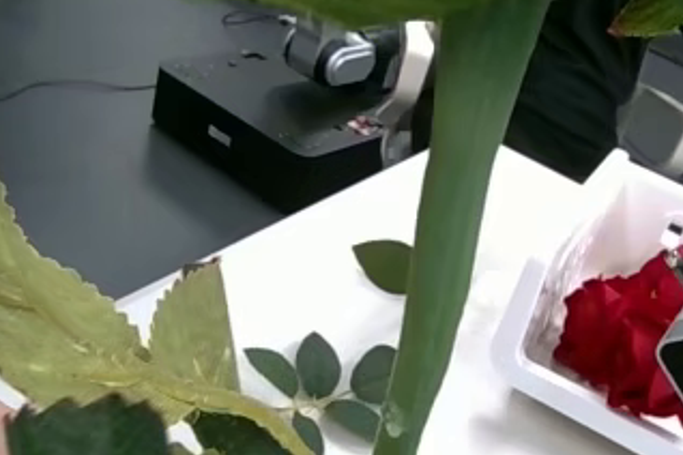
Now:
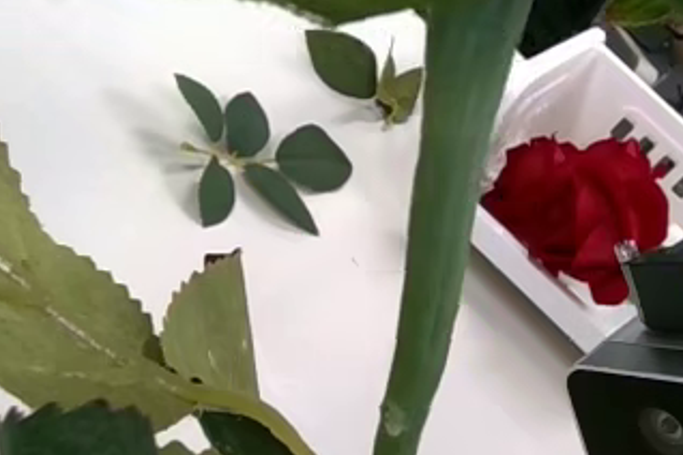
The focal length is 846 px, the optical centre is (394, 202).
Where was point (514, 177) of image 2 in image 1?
[575, 326]
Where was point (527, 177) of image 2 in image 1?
[586, 324]
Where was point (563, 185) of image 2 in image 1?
[619, 330]
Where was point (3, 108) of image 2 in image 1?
hidden
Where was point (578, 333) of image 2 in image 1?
out of view
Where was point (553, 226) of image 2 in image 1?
[621, 371]
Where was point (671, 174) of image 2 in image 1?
out of view
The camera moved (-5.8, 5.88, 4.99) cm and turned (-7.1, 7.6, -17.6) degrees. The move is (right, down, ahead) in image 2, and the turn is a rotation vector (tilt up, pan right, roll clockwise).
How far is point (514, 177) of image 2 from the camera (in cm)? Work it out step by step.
In image 1: (575, 326)
Lens distortion: small
Corrected for the turn = (575, 326) rotated by (7.1, -7.6, 17.6) degrees = (432, 251)
Parallax in x = 432 - 514 = -82 px
Pixels from centre = 432 - 394 = 38 px
Depth = (focal length · move right - pixels from centre · move ahead) / parallax = (846 · (-5.8) - 38 · 4.99) / (-82) = (-4906.8 - 189.62) / (-82) = -5096.42 / (-82) = 62.2 cm
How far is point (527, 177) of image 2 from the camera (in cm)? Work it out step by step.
In image 1: (586, 324)
Lens distortion: small
Corrected for the turn = (586, 324) rotated by (7.1, -7.6, 17.6) degrees = (442, 252)
Parallax in x = 442 - 527 = -85 px
Pixels from centre = 442 - 394 = 48 px
Depth = (focal length · move right - pixels from centre · move ahead) / parallax = (846 · (-5.8) - 48 · 4.99) / (-85) = (-4906.8 - 239.52) / (-85) = -5146.32 / (-85) = 60.5 cm
